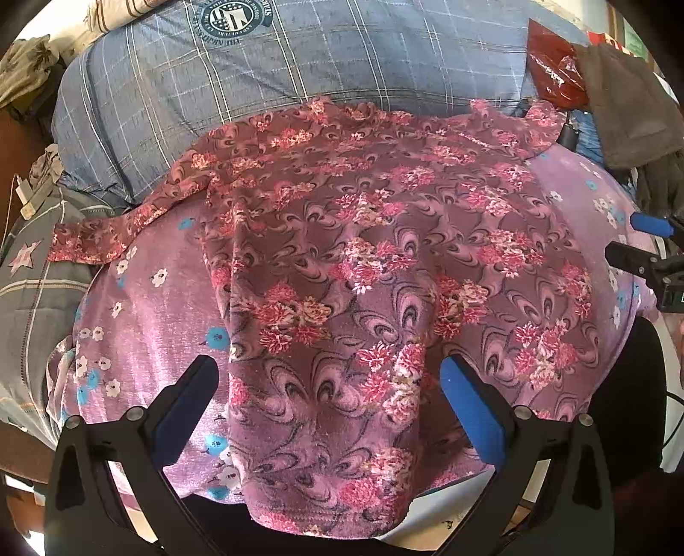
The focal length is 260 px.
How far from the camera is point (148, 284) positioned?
0.232 meters

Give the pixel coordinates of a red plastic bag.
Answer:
[552,73]

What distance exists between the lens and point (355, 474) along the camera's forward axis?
112mm

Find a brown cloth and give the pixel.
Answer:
(628, 107)

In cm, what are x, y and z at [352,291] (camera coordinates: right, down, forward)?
(1.4, 0.8, 18.3)

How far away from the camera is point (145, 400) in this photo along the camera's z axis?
0.168m

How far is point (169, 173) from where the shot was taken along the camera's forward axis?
1.108 feet

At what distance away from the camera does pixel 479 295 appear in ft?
0.547

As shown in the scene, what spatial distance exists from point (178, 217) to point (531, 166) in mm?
433

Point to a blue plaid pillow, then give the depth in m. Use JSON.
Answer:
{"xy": [266, 73], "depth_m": 0.341}

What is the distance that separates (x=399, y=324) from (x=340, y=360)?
0.043m

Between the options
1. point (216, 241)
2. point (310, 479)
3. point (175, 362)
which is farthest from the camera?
point (216, 241)

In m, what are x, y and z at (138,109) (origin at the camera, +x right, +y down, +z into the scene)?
(-0.364, -0.319, 0.313)

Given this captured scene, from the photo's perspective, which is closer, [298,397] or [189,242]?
[298,397]

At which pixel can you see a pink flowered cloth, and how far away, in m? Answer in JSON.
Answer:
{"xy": [145, 300], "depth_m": 0.223}

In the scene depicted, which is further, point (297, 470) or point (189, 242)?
point (189, 242)

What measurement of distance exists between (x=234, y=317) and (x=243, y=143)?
301 millimetres

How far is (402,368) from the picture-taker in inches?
5.49

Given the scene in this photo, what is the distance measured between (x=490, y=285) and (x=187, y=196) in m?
0.344

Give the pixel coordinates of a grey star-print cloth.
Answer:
(30, 273)

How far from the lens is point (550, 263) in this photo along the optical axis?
0.161 m

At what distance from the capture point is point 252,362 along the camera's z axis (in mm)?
154
